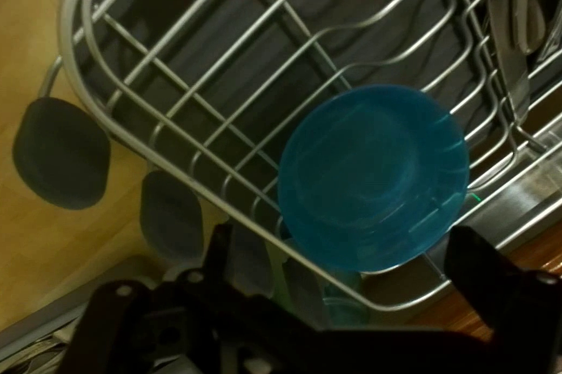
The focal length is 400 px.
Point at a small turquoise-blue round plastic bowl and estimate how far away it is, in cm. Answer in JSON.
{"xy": [373, 171], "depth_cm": 29.4}
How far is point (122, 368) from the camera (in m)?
0.082
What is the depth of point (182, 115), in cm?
25.8
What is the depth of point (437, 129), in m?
0.258
